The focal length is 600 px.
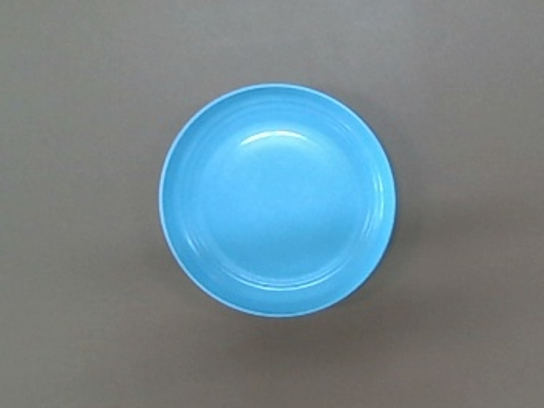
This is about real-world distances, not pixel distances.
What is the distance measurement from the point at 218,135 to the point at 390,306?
0.701 ft

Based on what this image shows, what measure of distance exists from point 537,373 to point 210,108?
378 mm

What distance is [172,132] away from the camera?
52.4 centimetres

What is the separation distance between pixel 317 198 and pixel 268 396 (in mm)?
192

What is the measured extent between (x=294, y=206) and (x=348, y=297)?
0.096 m

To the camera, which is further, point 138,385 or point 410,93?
point 138,385

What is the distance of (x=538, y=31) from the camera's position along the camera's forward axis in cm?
48.5

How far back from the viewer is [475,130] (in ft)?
1.646

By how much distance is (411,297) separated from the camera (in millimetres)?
529

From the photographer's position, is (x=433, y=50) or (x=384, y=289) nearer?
(x=433, y=50)

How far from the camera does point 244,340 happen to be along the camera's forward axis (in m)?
0.547

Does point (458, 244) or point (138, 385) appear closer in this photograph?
point (458, 244)

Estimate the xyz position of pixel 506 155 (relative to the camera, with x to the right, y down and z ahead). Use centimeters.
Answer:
(20.3, -4.2, 50.3)

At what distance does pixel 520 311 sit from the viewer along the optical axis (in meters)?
0.522

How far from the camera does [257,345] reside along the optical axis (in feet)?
1.795

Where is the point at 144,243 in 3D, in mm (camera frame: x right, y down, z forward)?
(-111, 35, 541)

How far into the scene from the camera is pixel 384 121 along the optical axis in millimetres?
507

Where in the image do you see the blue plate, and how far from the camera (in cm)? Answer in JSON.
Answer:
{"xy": [277, 200], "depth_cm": 52.1}
